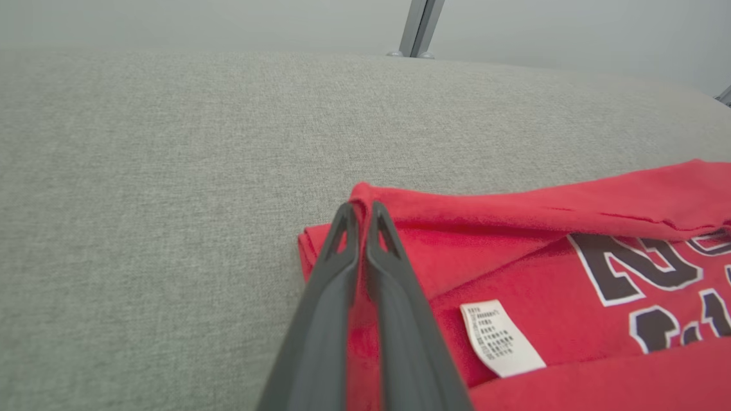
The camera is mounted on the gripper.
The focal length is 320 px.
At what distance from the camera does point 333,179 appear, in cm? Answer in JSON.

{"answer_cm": 18.1}

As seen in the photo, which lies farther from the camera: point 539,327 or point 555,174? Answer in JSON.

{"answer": "point 555,174"}

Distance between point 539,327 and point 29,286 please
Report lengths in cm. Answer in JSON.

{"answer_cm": 21.3}

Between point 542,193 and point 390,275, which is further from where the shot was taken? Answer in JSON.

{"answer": "point 542,193"}

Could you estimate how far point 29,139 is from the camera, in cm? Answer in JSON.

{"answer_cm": 17.1}

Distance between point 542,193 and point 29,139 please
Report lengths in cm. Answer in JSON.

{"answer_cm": 29.5}

